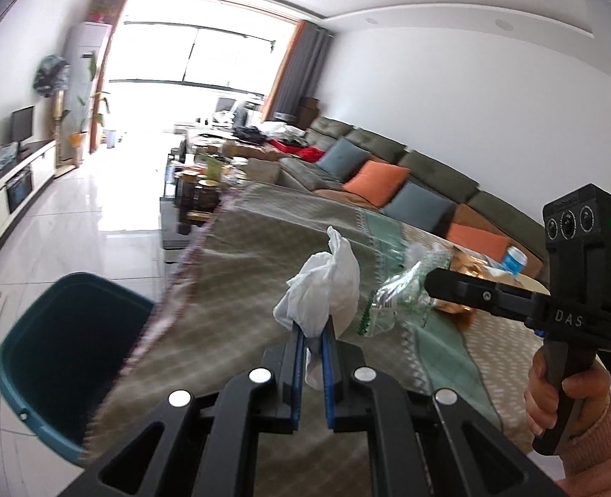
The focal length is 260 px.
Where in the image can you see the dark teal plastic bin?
(28, 358)

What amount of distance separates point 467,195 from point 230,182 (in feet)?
5.098

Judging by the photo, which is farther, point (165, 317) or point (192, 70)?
point (192, 70)

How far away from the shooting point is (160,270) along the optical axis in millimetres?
1239

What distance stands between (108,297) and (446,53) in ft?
9.483

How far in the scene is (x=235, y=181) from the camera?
42.23 inches

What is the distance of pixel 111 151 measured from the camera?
2.577 meters

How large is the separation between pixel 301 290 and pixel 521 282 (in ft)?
2.335

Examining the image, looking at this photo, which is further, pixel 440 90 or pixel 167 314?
pixel 440 90

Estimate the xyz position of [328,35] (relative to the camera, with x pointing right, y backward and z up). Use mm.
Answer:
(307, -2983, 3217)

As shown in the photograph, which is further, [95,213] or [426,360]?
[95,213]

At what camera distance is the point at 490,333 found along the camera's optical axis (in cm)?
28.5

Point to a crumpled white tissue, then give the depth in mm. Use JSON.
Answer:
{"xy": [322, 290], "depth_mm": 110}

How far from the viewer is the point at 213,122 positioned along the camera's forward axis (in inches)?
139.89

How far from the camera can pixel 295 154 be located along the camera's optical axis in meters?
2.581

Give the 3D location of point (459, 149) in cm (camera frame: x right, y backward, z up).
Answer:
(123.6, -175.2, 81.9)

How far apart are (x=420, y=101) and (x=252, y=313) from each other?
259.6 cm

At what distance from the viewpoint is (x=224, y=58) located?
3.680m

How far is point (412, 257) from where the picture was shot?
0.335 metres
